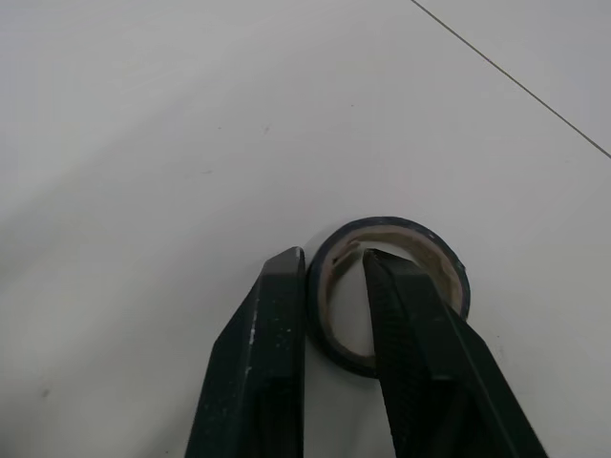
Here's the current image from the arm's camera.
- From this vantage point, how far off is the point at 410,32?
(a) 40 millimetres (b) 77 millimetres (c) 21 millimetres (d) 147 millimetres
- d
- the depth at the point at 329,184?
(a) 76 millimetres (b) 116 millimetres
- b
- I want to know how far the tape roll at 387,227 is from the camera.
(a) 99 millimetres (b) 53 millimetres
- a
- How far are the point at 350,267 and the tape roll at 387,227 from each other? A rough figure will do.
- 14 millimetres
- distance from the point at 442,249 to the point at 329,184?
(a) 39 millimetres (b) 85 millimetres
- a
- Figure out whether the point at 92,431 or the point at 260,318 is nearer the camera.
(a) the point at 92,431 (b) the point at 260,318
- b
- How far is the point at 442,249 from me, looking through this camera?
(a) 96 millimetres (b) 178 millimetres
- a
